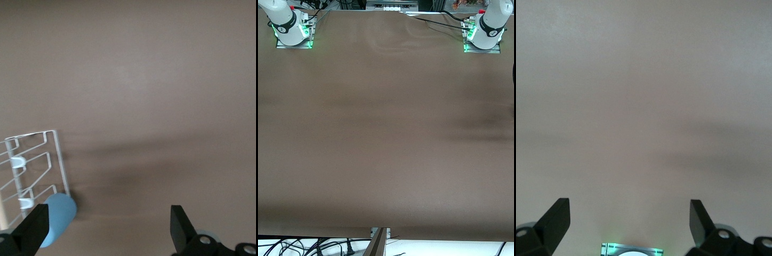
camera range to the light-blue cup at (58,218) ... 43.2 centimetres
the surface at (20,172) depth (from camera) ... 52.6 centimetres
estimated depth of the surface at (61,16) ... 47.6 centimetres
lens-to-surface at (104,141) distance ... 50.8 centimetres
